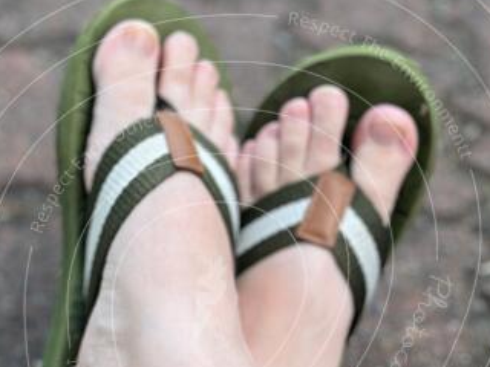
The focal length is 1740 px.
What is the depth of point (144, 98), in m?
0.870
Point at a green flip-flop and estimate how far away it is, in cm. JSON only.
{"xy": [106, 214], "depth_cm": 81.8}
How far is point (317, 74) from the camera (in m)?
0.885
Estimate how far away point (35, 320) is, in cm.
87.1
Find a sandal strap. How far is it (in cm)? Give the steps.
Position in the image: (144, 175)
Edge pixels: (84, 240), (205, 136)
Span in the image = √((205 - 84)² + (240 - 136)²) = 160 px
Actual span ≈ 7.7 cm
Depth = focal length · actual span / span in the image = 1740 · 7.7 / 160 = 83.7 cm
